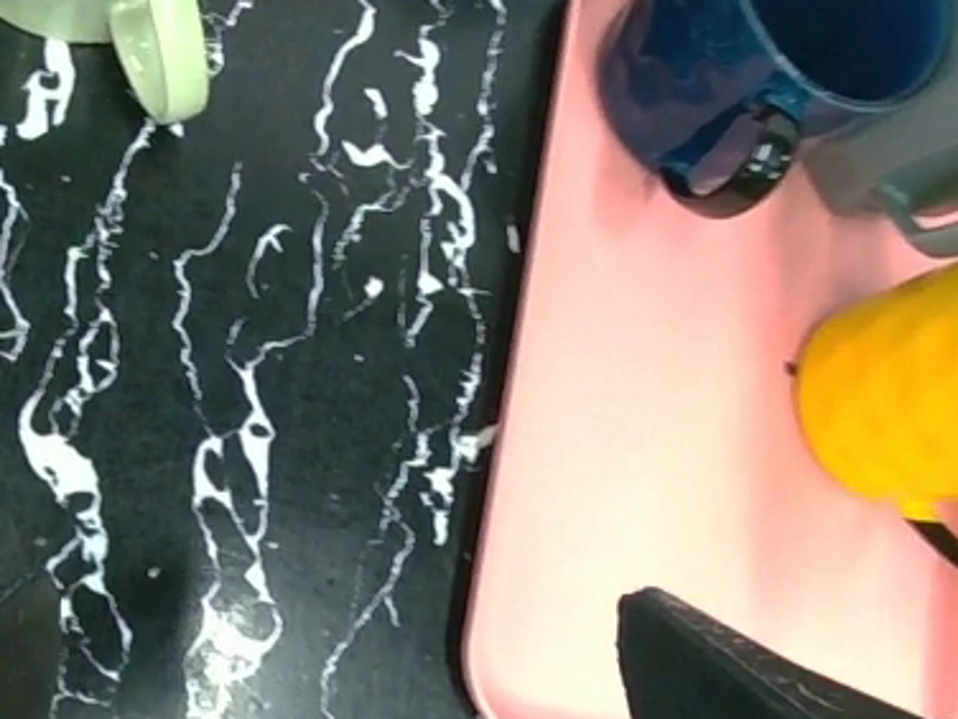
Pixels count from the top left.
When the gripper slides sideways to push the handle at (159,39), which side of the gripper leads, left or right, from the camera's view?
Left
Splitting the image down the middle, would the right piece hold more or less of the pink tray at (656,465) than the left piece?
More
